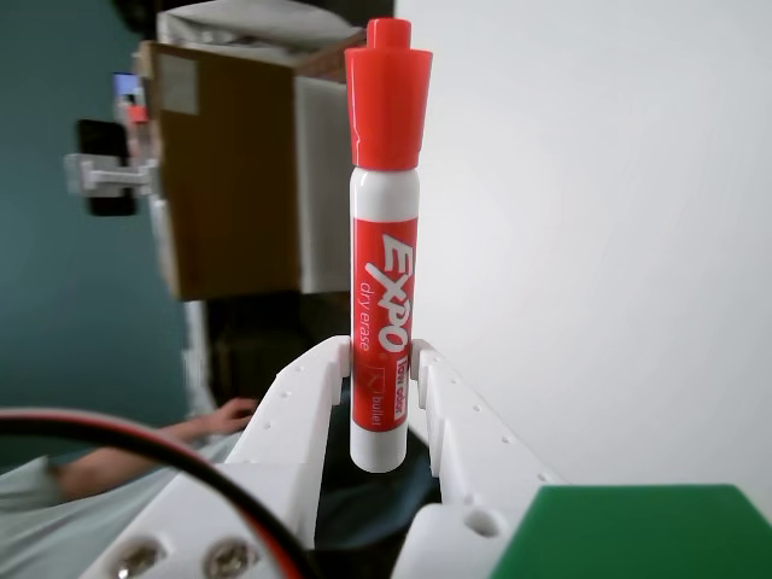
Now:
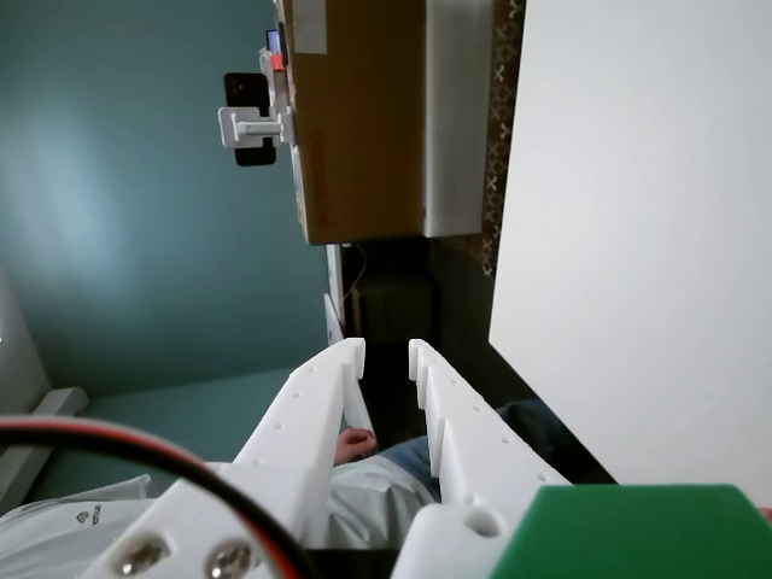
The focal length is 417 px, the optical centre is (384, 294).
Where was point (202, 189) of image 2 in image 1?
[32, 237]
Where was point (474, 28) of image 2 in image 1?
[341, 108]
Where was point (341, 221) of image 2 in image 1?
[212, 276]
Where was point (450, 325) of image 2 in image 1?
hidden
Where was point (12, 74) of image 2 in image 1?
out of view
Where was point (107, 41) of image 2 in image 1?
out of view
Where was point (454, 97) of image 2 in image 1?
[325, 165]
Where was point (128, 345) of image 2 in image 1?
out of view
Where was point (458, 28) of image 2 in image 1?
[327, 106]
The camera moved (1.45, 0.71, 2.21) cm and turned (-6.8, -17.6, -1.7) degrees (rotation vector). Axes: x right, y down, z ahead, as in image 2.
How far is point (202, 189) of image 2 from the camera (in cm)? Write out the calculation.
Match in image 1: (32, 237)
Lens distortion: small
With the camera's turn undone = (32, 237) rotated by (6.8, 17.6, 1.7) degrees = (208, 193)
Parallax in x = 208 − 202 = 6 px, too small to triangulate
Depth by eye ≈ 236.1 cm
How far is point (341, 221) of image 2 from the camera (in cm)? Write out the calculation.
Match in image 1: (212, 276)
Lens distortion: small
With the camera's turn undone = (212, 276) rotated by (6.8, 17.6, 1.7) degrees = (349, 226)
Parallax in x = 349 − 341 = 8 px, too small to triangulate
Depth by eye ≈ 79.0 cm
